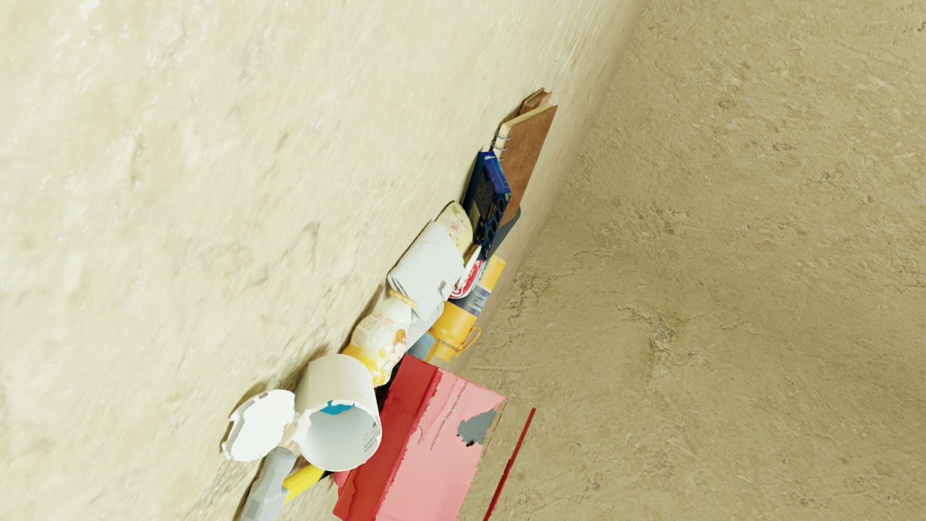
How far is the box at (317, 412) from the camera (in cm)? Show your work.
Opposite edges: (229, 420), (381, 421)
Actual size across the line of sight ~ 13.7 cm
Size in pixels = sqrt((381 - 229)**2 + (421 - 420)**2) = 152 px
Focal length ~ 660 px
Distance = focal length * actual size / size in pixels = 660 * 13.7 / 152 = 59.5 cm
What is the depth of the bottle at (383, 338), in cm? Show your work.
Opposite edges: (415, 303), (371, 379)
Actual size across the line of sight ~ 10.0 cm
Size in pixels = sqrt((415 - 371)**2 + (379 - 303)**2) = 88 px
Distance = focal length * actual size / size in pixels = 660 * 10.0 / 88 = 75.0 cm
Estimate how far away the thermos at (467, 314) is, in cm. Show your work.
Opposite edges: (501, 258), (439, 358)
Actual size across the line of sight ~ 23.5 cm
Size in pixels = sqrt((501 - 439)**2 + (358 - 258)**2) = 118 px
Distance = focal length * actual size / size in pixels = 660 * 23.5 / 118 = 131.4 cm
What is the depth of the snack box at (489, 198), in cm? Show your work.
Opposite edges: (492, 151), (482, 259)
Actual size across the line of sight ~ 15.6 cm
Size in pixels = sqrt((492 - 482)**2 + (259 - 151)**2) = 108 px
Distance = focal length * actual size / size in pixels = 660 * 15.6 / 108 = 95.3 cm
